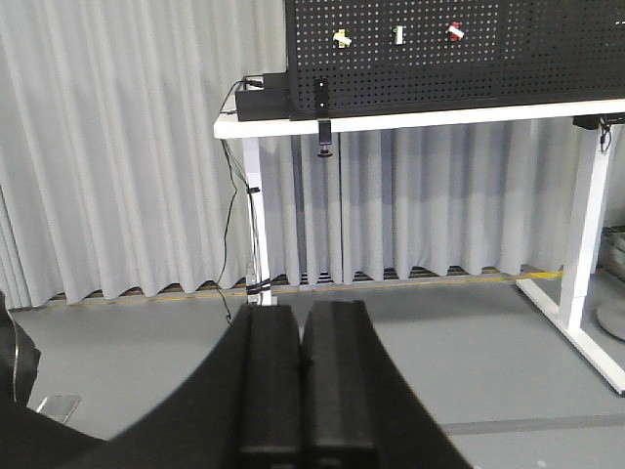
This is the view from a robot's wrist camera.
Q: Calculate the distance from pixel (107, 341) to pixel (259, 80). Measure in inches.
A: 43.5 inches
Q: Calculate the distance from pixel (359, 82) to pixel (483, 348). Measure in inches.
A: 41.3 inches
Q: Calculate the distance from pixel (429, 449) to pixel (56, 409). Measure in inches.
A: 65.8 inches
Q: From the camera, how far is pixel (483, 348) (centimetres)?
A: 164.3 centimetres
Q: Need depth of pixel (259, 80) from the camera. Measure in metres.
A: 1.429 metres
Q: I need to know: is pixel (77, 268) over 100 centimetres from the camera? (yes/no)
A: yes
